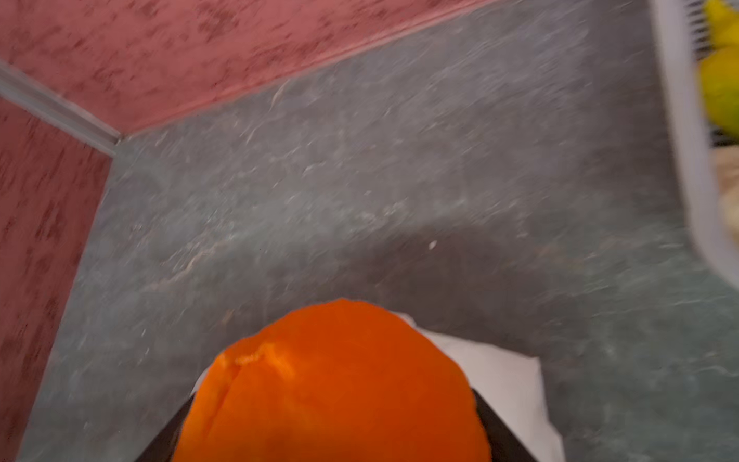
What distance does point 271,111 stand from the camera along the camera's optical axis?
53.7cm

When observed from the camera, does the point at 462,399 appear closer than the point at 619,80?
Yes

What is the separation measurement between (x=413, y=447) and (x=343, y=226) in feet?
1.182

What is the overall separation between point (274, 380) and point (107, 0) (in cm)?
61.0

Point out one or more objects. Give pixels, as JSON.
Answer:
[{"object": "orange", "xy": [321, 448]}]

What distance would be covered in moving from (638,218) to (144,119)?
810mm

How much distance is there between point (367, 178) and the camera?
42.8cm

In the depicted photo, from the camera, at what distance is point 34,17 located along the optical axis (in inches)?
17.97

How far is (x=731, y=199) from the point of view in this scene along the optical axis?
24.5 cm

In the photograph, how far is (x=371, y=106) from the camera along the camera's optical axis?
0.462 metres

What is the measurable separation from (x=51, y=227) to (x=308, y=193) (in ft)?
1.850

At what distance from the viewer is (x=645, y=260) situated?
0.304 metres

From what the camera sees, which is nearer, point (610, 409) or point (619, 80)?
point (610, 409)

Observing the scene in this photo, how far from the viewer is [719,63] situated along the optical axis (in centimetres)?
28.1

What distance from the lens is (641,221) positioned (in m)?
0.314

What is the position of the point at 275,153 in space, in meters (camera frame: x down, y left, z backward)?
(-0.108, 0.142, -0.503)

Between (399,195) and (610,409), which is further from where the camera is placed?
(399,195)

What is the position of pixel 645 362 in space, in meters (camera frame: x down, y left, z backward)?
(0.089, -0.198, -0.285)
